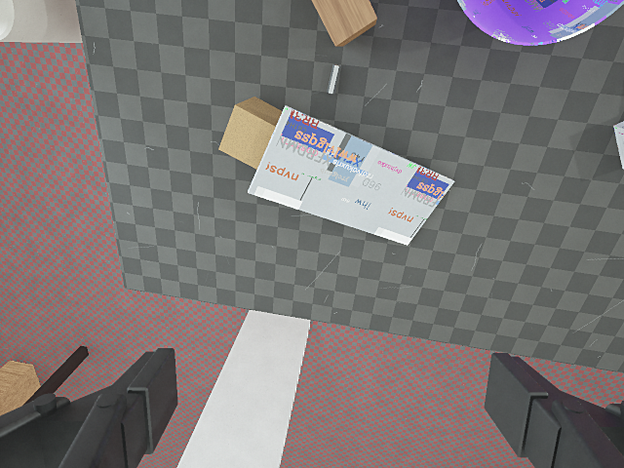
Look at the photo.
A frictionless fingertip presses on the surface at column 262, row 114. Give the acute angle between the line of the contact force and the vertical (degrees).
89
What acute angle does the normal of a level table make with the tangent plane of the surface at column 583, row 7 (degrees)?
24
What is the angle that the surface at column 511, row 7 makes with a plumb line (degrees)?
34
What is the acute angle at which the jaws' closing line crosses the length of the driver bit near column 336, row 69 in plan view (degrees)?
79
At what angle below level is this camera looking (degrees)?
62
